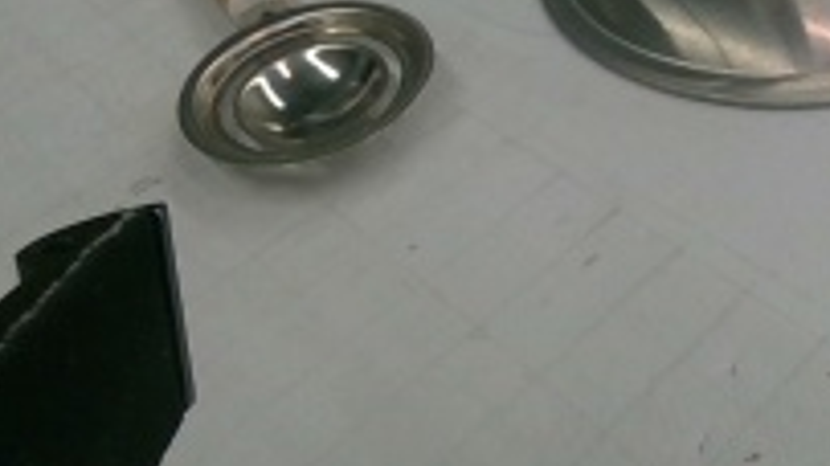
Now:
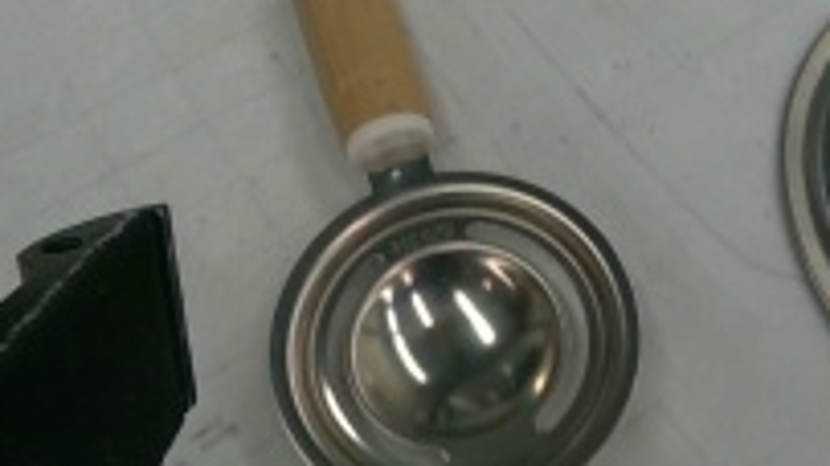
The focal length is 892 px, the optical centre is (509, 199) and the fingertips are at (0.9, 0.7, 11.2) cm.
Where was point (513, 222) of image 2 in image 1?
[346, 27]
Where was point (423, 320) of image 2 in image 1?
[284, 75]
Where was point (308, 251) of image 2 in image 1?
[200, 64]
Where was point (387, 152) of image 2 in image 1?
[256, 5]
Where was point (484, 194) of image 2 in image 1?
[326, 15]
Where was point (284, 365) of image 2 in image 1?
[189, 124]
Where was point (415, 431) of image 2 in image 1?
[282, 134]
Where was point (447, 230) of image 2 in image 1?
[302, 41]
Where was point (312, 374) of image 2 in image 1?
[210, 124]
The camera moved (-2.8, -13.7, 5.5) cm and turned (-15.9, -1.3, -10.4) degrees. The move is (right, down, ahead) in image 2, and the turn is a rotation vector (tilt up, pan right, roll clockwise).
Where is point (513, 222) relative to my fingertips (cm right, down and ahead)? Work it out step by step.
Match in image 1: (346, 27)
Lens distortion: small
Without the rotation = (346, 27) rotated by (15.9, 1.3, 10.4) degrees = (412, -278)
Shift in y = -278 − 222 = -500 px
Pixels from centre = -278 − 199 = -477 px
Depth = (focal length × move down − pixels from centre × move ahead) / shift = (892 × (-13.7) − (-477) × 5.5) / (-500) = (-12220.4 − (-2623.5)) / (-500) = -9596.9 / (-500) = 19.2 cm
Right of the camera = (x − centre x) × depth / focal length = (513 − 509) × 19.2 / 892 = 0.1 cm
Down from the camera = (y − centre y) × depth / focal length = (222 − 199) × 19.2 / 892 = 0.5 cm
From the fingertips = (right, down, depth) − fingertips = (0.1, 0.5, 19.2) − (0.9, 0.7, 11.2) = (-0.8, -0.2, 8.0) cm
Is that point where the fingertips would close? no
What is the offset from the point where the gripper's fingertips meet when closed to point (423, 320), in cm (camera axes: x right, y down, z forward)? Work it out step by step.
Match in image 1: (284, 75)
Lens distortion: small
Without the rotation = (284, 75) rotated by (15.9, 1.3, 10.4) degrees = (338, -234)
Shift in y = -234 − 320 = -554 px
Pixels from centre = -234 − 199 = -433 px
Depth = (focal length × move down − pixels from centre × move ahead) / shift = (892 × (-13.7) − (-433) × 5.5) / (-554) = (-12220.4 − (-2381.5)) / (-554) = -9838.9 / (-554) = 17.8 cm
Right of the camera = (x − centre x) × depth / focal length = (423 − 509) × 17.8 / 892 = -1.7 cm
Down from the camera = (y − centre y) × depth / focal length = (320 − 199) × 17.8 / 892 = 2.4 cm
From the fingertips = (right, down, depth) − fingertips = (-1.7, 2.4, 17.8) − (0.9, 0.7, 11.2) = (-2.6, 1.7, 6.6) cm
Is that point where the fingertips would close? no
